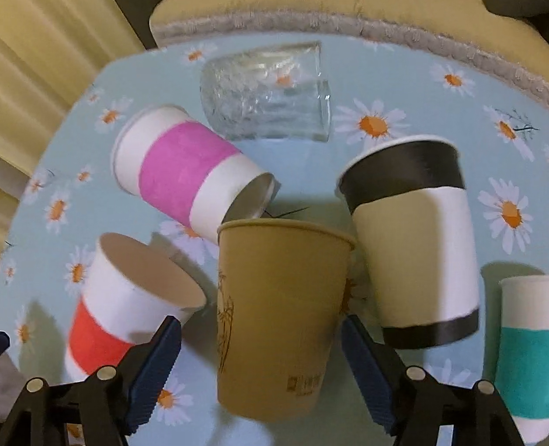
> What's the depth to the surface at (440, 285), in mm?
The surface at (440, 285) sits about 94 mm away.
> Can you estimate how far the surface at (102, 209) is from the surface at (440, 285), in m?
The distance is about 0.27 m.
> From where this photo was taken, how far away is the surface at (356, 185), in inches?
I'd say 5 in.
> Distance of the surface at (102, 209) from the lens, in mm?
It's roughly 219 mm from the lens.
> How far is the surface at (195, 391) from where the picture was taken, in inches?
Around 6 in.
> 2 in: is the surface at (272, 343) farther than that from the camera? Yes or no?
yes
